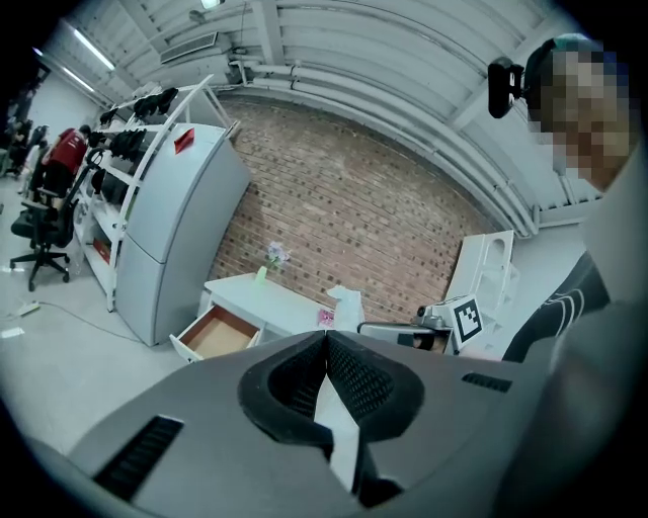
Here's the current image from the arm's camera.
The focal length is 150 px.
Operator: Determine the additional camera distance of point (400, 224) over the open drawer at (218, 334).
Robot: 0.66 m
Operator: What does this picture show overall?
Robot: A wide-angle view over a dark gripper shows an indoor workspace with a refrigerator, white furniture, a brick wall and people nearby.
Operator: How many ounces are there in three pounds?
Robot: 48 ounces
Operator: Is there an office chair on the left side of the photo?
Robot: Yes, there is an office chair on the left side.
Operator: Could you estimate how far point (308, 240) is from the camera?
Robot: 1.32 m
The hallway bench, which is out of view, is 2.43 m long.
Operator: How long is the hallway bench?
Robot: 2.43 m
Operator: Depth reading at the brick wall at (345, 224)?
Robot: 1.34 m
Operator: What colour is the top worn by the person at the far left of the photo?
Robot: Red
